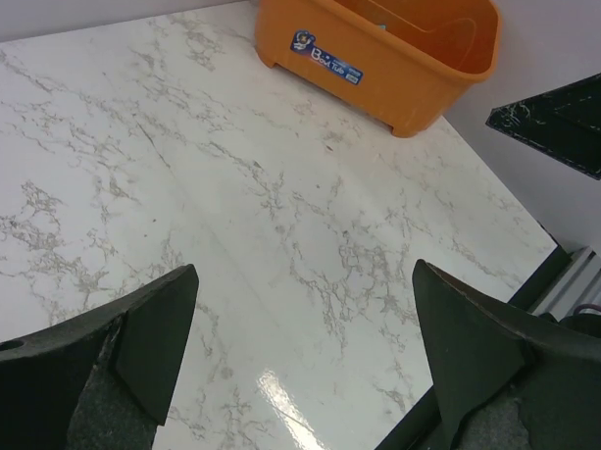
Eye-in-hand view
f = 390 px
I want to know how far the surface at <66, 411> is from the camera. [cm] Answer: 7.0
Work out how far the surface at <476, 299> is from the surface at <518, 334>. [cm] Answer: 2.6
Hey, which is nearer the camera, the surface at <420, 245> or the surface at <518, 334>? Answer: surface at <518, 334>
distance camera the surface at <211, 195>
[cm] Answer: 51.5
